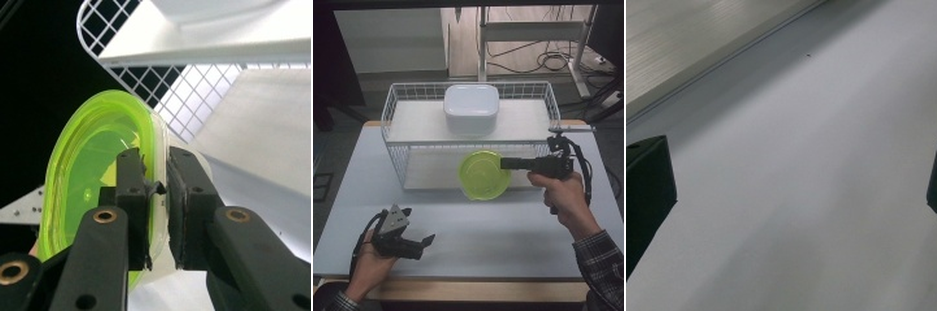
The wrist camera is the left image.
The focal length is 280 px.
Q: The surface at column 9, row 57 vs the surface at column 225, row 123: is the first one nearer the camera?
A: no
Q: Which one is closer up, the surface at column 71, row 30 or the surface at column 160, row 295?
A: surface at column 160, row 295
Q: quick q: the surface at column 34, row 126 under 60 in from the cam?
A: yes
Q: Camera distance of the surface at column 275, row 225 in inches? Leave out the unit.
A: 11.7
Q: How far into the scene is the surface at column 56, row 108, counting from the camera in inches? Leave out the unit.
A: 43.6
Q: What's the length of the vector from the surface at column 34, row 126 to the surface at column 160, row 295 in inches? Leave out the unit.
A: 36.7
